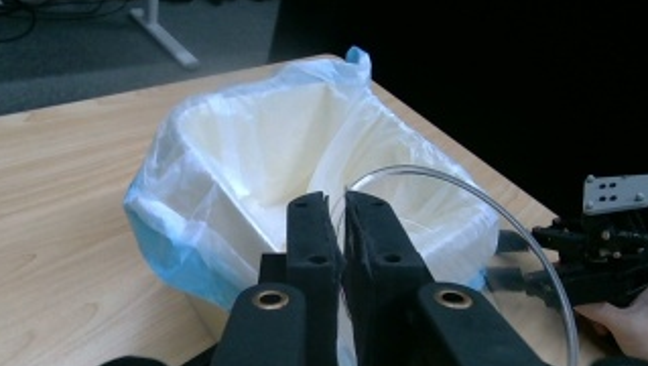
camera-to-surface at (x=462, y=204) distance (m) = 0.292
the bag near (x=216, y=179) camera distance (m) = 0.227
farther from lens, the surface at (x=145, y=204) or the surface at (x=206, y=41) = surface at (x=206, y=41)
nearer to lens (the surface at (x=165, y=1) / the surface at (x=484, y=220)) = surface at (x=484, y=220)
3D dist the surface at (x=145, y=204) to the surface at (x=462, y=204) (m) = 0.194
